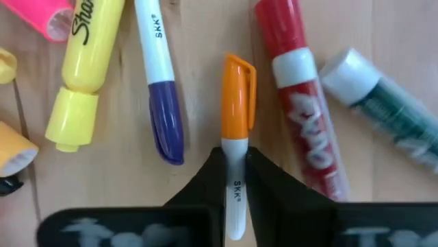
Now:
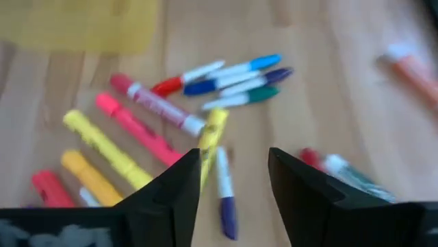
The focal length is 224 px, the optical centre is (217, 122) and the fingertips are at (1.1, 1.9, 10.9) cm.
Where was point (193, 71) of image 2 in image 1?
out of view
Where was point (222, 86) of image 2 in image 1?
out of view
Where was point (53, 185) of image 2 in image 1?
out of view
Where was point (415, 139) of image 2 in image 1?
out of view
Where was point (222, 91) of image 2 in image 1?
out of view
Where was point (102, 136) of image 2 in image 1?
out of view
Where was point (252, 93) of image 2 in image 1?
out of view
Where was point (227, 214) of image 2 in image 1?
[164, 115]
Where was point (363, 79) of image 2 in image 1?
out of view
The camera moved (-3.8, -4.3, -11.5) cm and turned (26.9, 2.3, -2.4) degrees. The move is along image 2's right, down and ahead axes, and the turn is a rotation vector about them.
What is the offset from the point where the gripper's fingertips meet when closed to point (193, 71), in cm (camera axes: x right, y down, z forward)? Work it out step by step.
Same point in image 1: out of view, so can't triangulate
Estimated depth ≈ 25.0 cm
Right of the camera = (x - centre x) × depth / focal length = (193 - 217) × 25.0 / 224 = -2.7 cm
Down from the camera = (y - centre y) × depth / focal length = (71 - 122) × 25.0 / 224 = -5.7 cm
From the fingertips = (right, down, depth) - fingertips = (-2.7, -5.7, 25.0) - (1.1, 1.9, 10.9) = (-3.8, -7.6, 14.1) cm
If I closed now, would that point be between the fingertips? no
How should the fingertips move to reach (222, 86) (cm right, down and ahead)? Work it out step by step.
Same point in image 1: out of view, so can't triangulate
Estimated depth ≈ 24.6 cm
Right of the camera = (x - centre x) × depth / focal length = (222 - 217) × 24.6 / 224 = 0.5 cm
Down from the camera = (y - centre y) × depth / focal length = (86 - 122) × 24.6 / 224 = -4.0 cm
From the fingertips = (right, down, depth) - fingertips = (0.5, -4.0, 24.6) - (1.1, 1.9, 10.9) = (-0.6, -5.9, 13.7) cm
If I closed now, would that point be between the fingertips? no
